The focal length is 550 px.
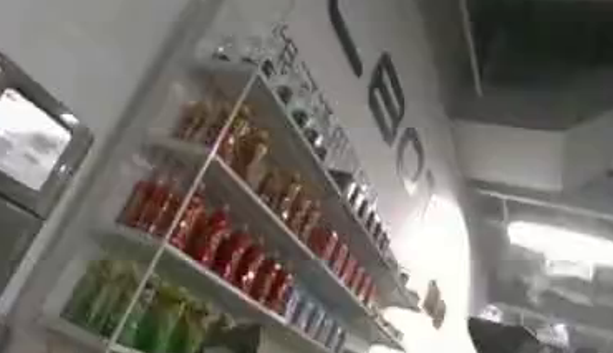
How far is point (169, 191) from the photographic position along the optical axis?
5.313 feet

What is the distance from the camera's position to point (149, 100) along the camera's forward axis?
1.670m

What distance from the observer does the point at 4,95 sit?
551 mm

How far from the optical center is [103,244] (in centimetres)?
157.4

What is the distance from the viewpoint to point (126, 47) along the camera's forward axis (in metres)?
1.601

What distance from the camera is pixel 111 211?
5.224 feet

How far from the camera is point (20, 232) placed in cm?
59.0
